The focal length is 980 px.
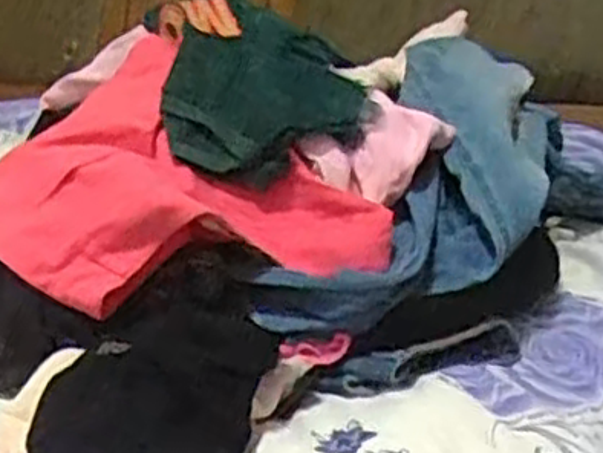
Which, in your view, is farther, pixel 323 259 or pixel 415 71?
pixel 415 71

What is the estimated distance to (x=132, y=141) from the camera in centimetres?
90.8

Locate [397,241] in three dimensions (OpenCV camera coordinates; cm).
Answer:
(9.1, 1.4, 94.4)

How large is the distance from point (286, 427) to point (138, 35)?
50.2cm

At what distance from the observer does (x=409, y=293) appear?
0.883 m

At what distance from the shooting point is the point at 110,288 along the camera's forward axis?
0.818m

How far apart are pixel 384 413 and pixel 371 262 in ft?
0.541

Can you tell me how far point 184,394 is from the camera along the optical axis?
775 mm

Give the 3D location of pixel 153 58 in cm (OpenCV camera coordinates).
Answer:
(-15.3, -17.4, 100.9)

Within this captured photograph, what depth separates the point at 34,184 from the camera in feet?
2.885

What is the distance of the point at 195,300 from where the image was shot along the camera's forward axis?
0.847m

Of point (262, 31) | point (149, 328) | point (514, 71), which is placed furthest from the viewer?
point (514, 71)

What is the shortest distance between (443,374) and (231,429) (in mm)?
219

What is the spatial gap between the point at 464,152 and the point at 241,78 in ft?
0.776

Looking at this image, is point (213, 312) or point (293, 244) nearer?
point (213, 312)

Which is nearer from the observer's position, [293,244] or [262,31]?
[293,244]

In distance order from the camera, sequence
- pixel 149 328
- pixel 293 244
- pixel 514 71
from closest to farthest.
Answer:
pixel 149 328, pixel 293 244, pixel 514 71

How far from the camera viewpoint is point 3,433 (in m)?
0.764

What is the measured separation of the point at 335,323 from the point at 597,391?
0.812ft

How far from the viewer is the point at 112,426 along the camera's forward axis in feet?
2.538

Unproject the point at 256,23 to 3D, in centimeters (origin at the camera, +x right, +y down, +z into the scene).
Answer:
(-4.8, -21.5, 103.6)

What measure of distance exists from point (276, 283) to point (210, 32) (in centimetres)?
32.1

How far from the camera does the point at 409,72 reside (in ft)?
3.830
